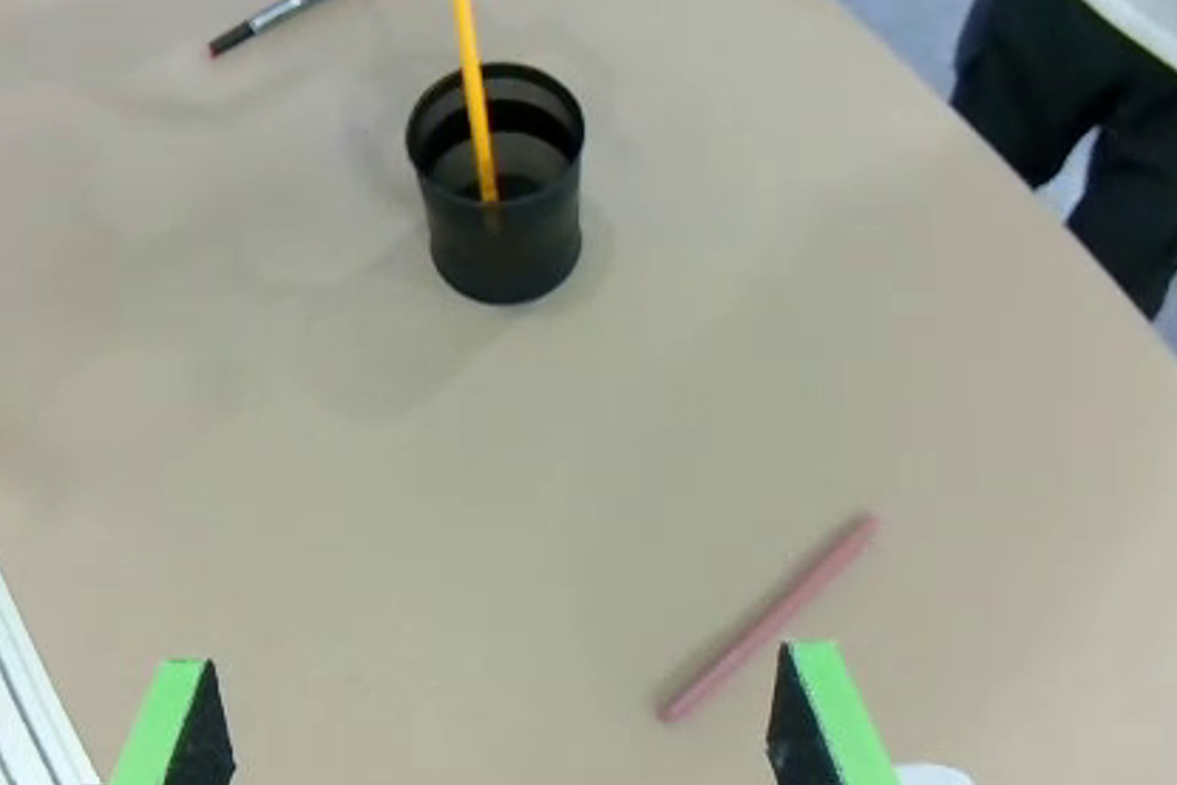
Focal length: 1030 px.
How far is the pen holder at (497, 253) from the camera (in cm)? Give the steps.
True span ~ 12.1 cm
Edges: (494, 63), (494, 301)
Span in the image = 301 - 63 = 238 px
Distance = focal length * true span / span in the image = 1030 * 12.1 / 238 = 52.4 cm
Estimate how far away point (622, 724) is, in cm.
45.1
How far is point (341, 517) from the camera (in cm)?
49.8
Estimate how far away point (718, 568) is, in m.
0.476
